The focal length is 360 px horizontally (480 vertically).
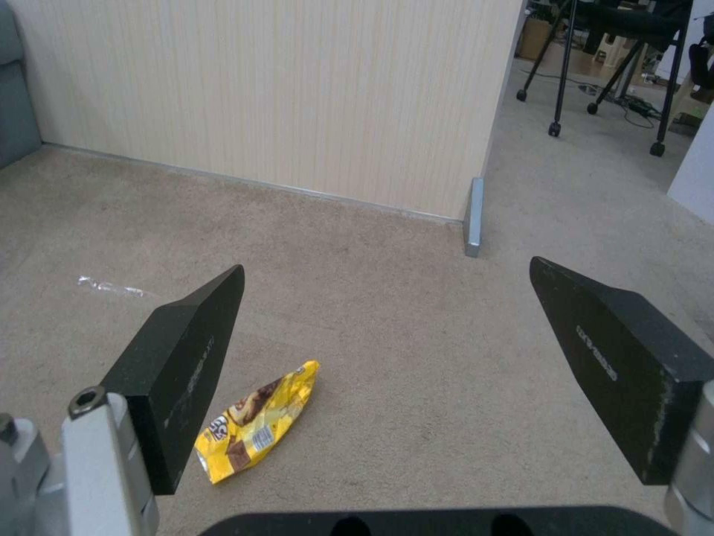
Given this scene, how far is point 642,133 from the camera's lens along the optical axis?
208.9cm

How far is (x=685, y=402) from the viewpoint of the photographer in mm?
78

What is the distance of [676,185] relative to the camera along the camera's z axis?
1416 millimetres

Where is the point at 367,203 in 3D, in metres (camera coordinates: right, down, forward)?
(0.026, -0.144, 1.078)

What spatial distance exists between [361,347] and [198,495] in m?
0.33

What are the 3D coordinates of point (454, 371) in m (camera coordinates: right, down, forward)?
(0.184, 0.147, 0.687)

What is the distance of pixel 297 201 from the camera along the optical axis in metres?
1.03

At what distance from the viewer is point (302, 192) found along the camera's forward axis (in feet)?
3.53

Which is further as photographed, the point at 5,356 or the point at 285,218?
the point at 285,218

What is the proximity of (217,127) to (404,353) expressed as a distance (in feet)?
2.36

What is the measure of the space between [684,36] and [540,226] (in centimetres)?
142.6

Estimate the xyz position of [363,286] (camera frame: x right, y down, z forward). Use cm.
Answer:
(1.2, 3.1, 82.0)

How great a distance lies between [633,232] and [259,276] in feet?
3.95

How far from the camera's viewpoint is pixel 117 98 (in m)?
1.01

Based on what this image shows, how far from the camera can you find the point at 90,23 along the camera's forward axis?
916 millimetres

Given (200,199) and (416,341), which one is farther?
(200,199)

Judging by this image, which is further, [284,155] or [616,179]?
[616,179]

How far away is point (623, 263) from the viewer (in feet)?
3.42

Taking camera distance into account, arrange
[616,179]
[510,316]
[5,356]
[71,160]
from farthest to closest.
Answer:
[616,179] > [71,160] > [510,316] > [5,356]

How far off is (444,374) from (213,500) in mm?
416

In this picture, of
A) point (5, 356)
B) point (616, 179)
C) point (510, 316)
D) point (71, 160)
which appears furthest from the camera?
point (616, 179)

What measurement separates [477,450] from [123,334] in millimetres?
630

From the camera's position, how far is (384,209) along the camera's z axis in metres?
1.07
